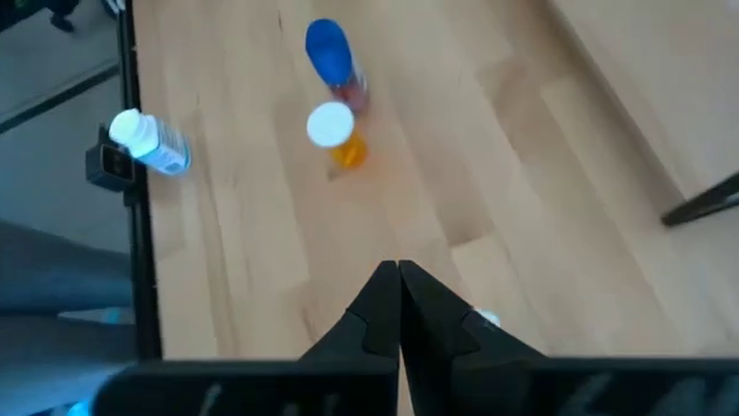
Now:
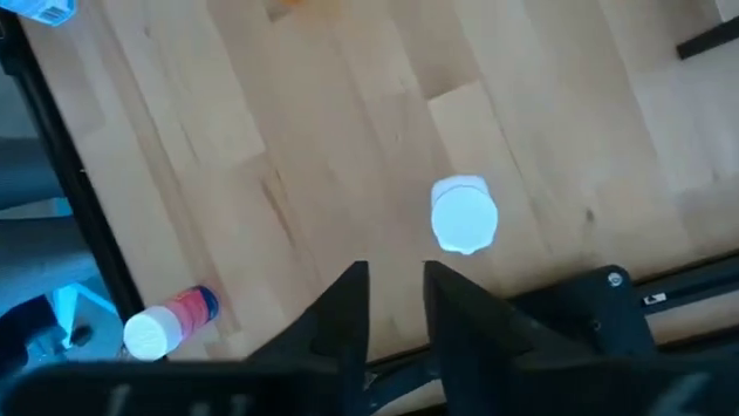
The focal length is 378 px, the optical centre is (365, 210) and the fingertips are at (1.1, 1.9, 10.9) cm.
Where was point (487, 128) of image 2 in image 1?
[504, 275]
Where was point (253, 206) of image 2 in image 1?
[291, 329]
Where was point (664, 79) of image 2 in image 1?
[656, 244]
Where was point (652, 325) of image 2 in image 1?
out of view
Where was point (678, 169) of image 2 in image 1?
[688, 323]
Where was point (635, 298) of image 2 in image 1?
out of view
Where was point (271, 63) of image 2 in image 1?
[325, 211]
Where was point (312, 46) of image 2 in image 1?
[359, 200]
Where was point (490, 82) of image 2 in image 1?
[504, 236]
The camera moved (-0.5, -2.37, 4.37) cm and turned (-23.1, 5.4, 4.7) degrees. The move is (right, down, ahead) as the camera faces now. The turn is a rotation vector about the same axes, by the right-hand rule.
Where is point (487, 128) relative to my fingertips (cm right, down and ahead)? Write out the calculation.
Same point in image 1: (504, 275)
Lens distortion: small
Corrected for the turn = (504, 275) rotated by (23.1, -5.4, -4.7) degrees = (465, 111)
Shift in x = 465 - 487 = -22 px
Pixels from centre = 465 - 365 = 100 px
Depth = (focal length * move right - pixels from centre * move ahead) / shift = (378 * (-0.5) - 100 * 4.37) / (-22) = (-189 - 437) / (-22) = -626 / (-22) = 28.5 cm
Right of the camera = (x - centre x) * depth / focal length = (487 - 365) * 28.5 / 378 = 9.2 cm
Down from the camera = (y - centre y) * depth / focal length = (128 - 210) * 28.5 / 378 = -6.2 cm
Offset = (right, down, depth) - fingertips = (9.2, -6.2, 28.5) - (1.1, 1.9, 10.9) = (8.1, -8.1, 17.6) cm
Is that point where the fingertips would close? no
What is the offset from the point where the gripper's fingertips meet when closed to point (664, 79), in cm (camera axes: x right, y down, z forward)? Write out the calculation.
Same point in image 1: (656, 244)
Lens distortion: small
Corrected for the turn = (656, 244) rotated by (23.1, -5.4, -4.7) degrees = (613, 67)
Shift in x = 613 - 664 = -51 px
Pixels from centre = 613 - 365 = 248 px
Depth = (focal length * move right - pixels from centre * move ahead) / shift = (378 * (-0.5) - 248 * 4.37) / (-51) = (-189 - 1083.76) / (-51) = -1272.76 / (-51) = 25.0 cm
Right of the camera ~ 20.2 cm
Down from the camera ~ -8.8 cm
Offset = (right, down, depth) - fingertips = (20.2, -8.8, 25.0) - (1.1, 1.9, 10.9) = (19.1, -10.7, 14.1) cm
Is that point where the fingertips would close? no
